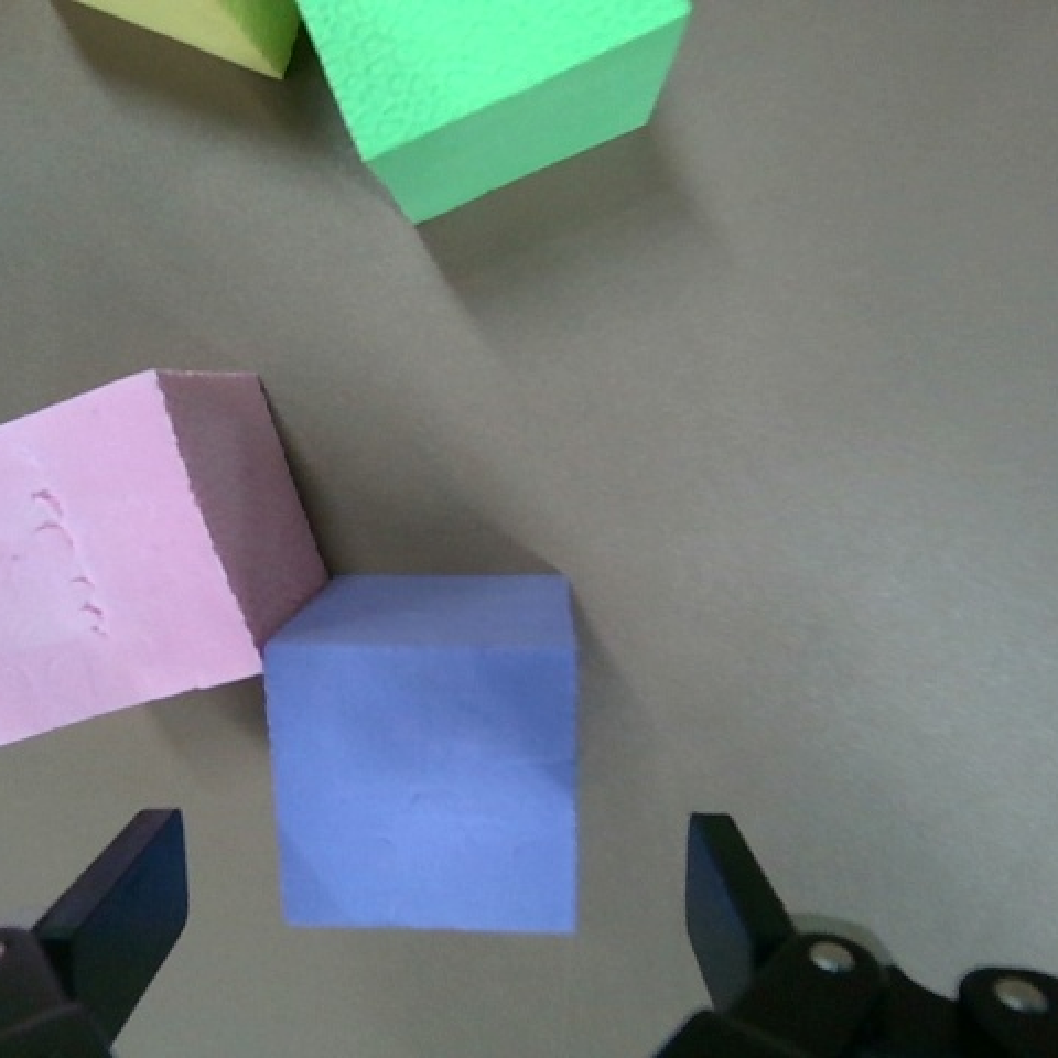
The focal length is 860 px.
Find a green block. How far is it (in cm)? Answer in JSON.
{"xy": [466, 98], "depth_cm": 14.4}
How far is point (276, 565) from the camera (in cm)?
18.9
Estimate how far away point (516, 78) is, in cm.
14.3
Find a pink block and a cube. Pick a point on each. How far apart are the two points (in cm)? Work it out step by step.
Pink block: pixel (109, 549), depth: about 16.2 cm
Cube: pixel (422, 693), depth: about 16.4 cm
Difference in the image plane: about 6.6 cm
Depth difference = 16.4 - 16.2 = 0.2 cm
Total distance = sqrt(difference in the image plane^2 + depth difference^2) = sqrt(6.6^2 + 0.2^2) = 6.6 cm
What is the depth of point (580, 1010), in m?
0.241
